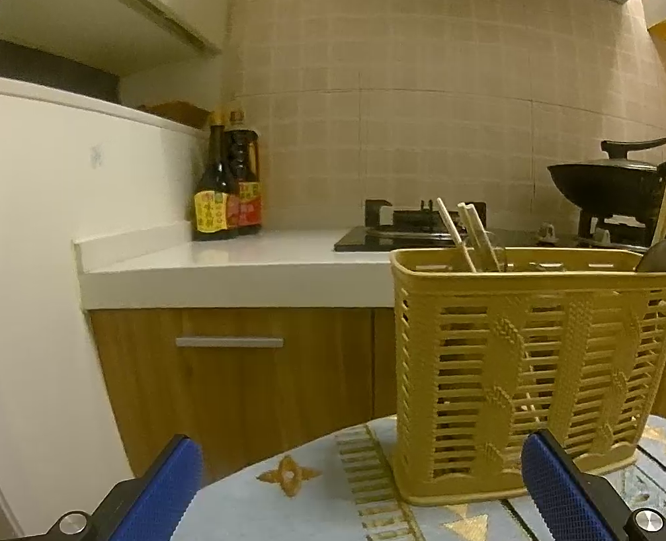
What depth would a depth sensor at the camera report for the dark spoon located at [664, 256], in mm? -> 177 mm.
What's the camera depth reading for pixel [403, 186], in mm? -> 1006 mm.
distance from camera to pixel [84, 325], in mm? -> 500 mm.
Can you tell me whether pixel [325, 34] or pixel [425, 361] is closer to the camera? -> Pixel [425, 361].
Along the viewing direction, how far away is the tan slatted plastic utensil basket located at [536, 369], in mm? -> 194 mm.
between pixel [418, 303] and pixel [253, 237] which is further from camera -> Pixel [253, 237].
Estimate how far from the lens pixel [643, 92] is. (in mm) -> 863 mm.
